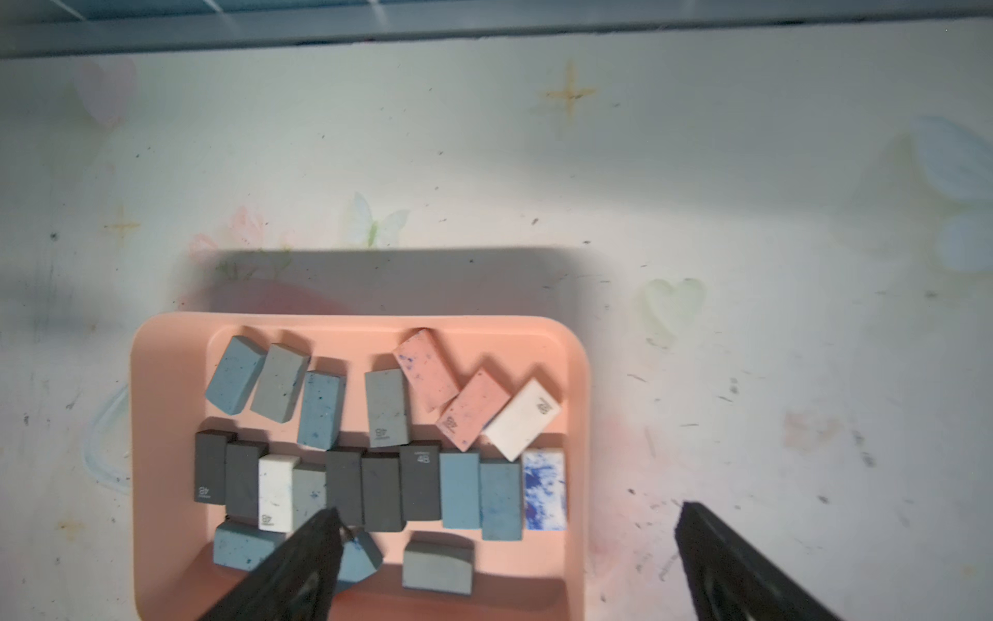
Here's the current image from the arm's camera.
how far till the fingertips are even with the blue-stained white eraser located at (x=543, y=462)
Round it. 9 cm
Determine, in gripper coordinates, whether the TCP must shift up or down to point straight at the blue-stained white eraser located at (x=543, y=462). Down
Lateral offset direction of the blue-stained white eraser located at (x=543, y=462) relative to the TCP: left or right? Right
